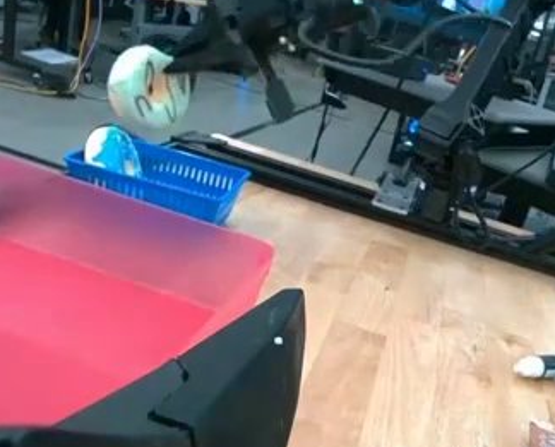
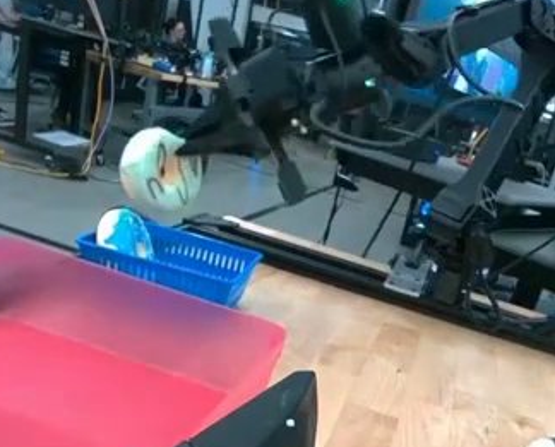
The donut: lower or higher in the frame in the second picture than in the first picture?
lower
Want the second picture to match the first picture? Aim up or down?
down
